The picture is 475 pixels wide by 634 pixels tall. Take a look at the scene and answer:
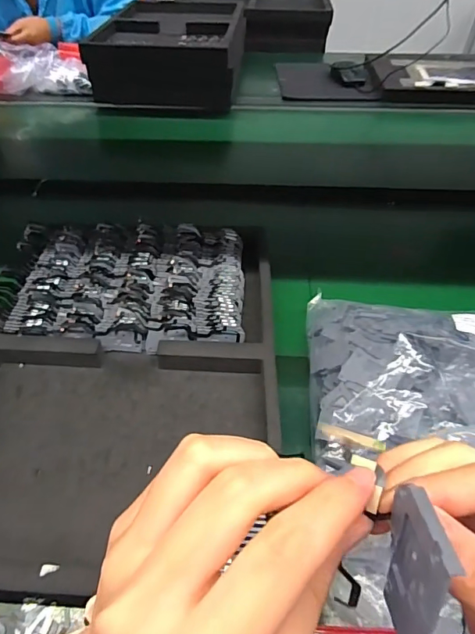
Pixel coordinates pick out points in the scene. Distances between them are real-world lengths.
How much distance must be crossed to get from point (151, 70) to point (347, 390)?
2.531ft

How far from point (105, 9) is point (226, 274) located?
1.08m

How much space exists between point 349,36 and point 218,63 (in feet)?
6.54

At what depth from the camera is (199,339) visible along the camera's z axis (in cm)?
44.9

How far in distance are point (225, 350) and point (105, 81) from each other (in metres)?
0.72

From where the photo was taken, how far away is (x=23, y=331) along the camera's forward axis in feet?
1.39

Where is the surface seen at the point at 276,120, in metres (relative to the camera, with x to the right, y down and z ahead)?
(0.078, -0.421, 0.940)

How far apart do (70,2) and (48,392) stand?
48.06 inches

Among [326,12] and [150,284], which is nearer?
[150,284]

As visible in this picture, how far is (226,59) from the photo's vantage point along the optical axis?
82.2cm

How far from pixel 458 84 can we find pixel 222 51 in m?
0.50

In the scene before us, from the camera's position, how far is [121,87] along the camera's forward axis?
0.88 metres

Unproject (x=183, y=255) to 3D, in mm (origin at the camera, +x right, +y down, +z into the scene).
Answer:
(-67, -74, 517)

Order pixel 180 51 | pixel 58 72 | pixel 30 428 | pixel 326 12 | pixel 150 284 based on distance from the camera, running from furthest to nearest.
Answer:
1. pixel 326 12
2. pixel 58 72
3. pixel 180 51
4. pixel 150 284
5. pixel 30 428

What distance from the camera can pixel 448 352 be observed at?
0.44 meters

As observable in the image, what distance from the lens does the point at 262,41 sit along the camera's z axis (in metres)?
1.21

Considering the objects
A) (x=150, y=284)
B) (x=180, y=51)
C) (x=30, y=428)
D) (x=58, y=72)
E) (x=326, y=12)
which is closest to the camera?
(x=30, y=428)

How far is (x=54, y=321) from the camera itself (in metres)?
0.45

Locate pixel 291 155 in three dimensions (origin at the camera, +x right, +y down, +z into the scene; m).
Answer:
(0.113, -0.350, 0.954)

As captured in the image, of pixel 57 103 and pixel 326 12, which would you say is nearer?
pixel 57 103

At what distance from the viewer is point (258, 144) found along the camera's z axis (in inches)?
37.62

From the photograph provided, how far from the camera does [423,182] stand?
847 millimetres

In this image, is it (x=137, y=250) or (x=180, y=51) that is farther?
(x=180, y=51)
